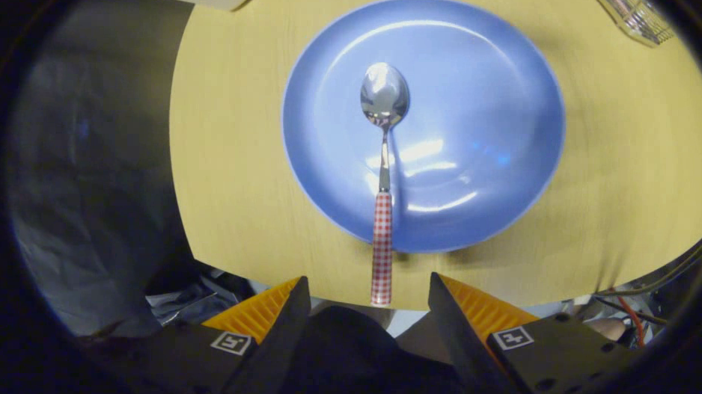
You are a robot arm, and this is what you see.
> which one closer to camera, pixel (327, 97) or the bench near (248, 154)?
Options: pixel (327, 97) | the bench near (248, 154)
pixel (327, 97)
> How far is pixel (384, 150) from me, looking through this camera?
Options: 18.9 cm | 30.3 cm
18.9 cm
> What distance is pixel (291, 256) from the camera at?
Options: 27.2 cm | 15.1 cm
27.2 cm
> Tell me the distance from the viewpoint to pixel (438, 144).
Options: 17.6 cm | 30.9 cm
17.6 cm
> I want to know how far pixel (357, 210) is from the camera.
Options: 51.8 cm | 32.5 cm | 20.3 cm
20.3 cm
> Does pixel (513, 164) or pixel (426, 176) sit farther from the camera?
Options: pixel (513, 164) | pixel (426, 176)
pixel (426, 176)
